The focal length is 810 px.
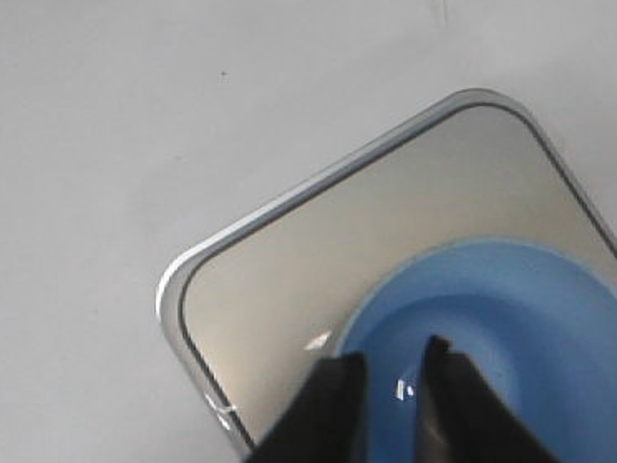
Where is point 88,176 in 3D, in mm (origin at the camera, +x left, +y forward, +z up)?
(79, 304, 20)

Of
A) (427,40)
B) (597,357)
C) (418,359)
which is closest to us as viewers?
(597,357)

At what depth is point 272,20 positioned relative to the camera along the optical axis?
313 millimetres

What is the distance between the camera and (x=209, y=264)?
26.3 cm

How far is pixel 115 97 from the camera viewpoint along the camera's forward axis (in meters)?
0.309

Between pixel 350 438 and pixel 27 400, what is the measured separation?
22.2 centimetres

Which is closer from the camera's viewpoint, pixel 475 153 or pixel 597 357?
pixel 597 357

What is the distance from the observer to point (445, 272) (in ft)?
0.647

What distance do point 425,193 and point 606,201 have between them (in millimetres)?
84

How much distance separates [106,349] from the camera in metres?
0.294

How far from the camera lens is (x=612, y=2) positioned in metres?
0.316

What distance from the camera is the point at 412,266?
18.5 centimetres

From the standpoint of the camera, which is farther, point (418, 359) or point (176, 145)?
point (176, 145)

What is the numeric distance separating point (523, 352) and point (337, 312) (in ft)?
0.214

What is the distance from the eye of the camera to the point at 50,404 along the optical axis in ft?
0.955

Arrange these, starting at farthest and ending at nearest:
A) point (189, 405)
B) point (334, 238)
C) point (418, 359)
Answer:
1. point (189, 405)
2. point (334, 238)
3. point (418, 359)

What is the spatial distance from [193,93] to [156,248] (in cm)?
5.9

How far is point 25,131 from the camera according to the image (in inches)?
12.07

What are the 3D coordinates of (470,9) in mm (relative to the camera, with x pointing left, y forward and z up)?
(-63, 315, 87)

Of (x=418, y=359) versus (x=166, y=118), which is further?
(x=166, y=118)

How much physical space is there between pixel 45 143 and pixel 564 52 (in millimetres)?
199

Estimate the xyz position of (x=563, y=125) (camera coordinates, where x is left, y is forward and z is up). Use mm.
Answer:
(-98, 307, 41)

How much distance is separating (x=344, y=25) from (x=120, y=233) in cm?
11.4
